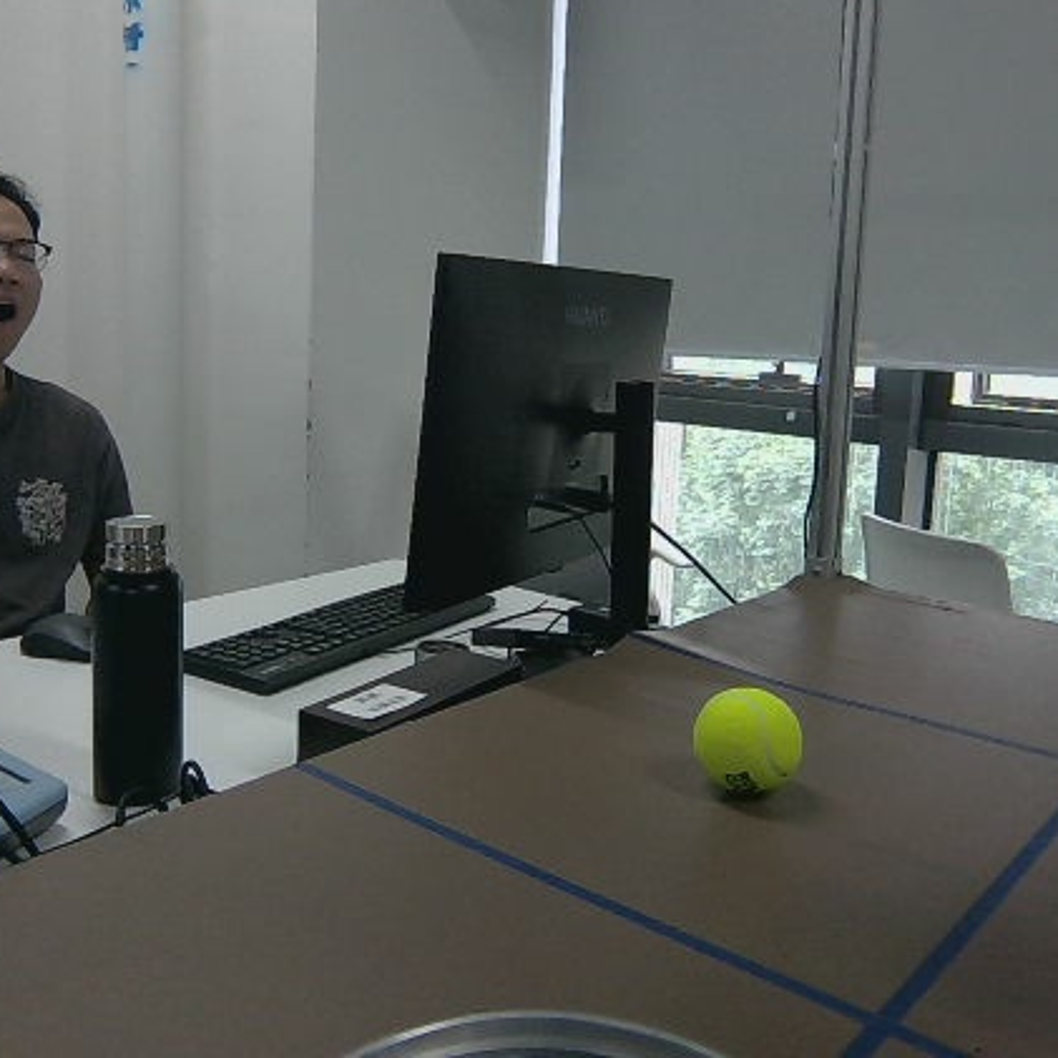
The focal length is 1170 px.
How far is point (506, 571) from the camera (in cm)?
114.7
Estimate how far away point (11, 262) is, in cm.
157.4
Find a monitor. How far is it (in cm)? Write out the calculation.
Location: (531, 481)
Opposite edges: (527, 578), (557, 268)
Size in pixels = √((557 - 527)² + (578 - 268)²) = 311 px
True size ≈ 31.1 cm
Depth = focal length · true size / size in pixels = 1170 · 31.1 / 311 = 117.0 cm
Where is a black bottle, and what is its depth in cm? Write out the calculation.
Location: (136, 586)
Opposite edges: (138, 516), (138, 802)
Size in pixels = 802 - 516 = 286 px
True size ≈ 22.8 cm
Depth = focal length · true size / size in pixels = 1170 · 22.8 / 286 = 93.3 cm
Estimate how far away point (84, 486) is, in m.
1.739
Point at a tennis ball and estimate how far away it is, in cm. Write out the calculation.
Location: (745, 732)
Opposite edges: (694, 740), (800, 740)
Size in pixels = 800 - 694 = 106 px
True size ≈ 6.6 cm
Depth = focal length · true size / size in pixels = 1170 · 6.6 / 106 = 72.8 cm
